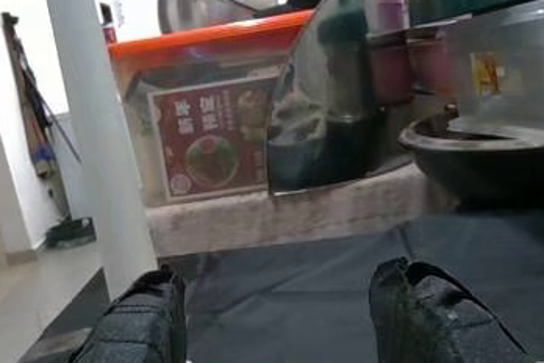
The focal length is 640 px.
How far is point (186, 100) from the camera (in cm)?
106.7
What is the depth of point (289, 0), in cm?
117.6
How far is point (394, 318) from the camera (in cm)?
9.3
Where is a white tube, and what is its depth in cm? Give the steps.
Pixel: (94, 104)
Opposite edges: (63, 75), (109, 65)
Span in pixels = sqrt((109 - 63)^2 + (75 - 65)^2) = 47 px
Real span ≈ 2.8 cm
Distance from the camera = focal length * real span / span in pixels = 640 * 2.8 / 47 = 38.1 cm
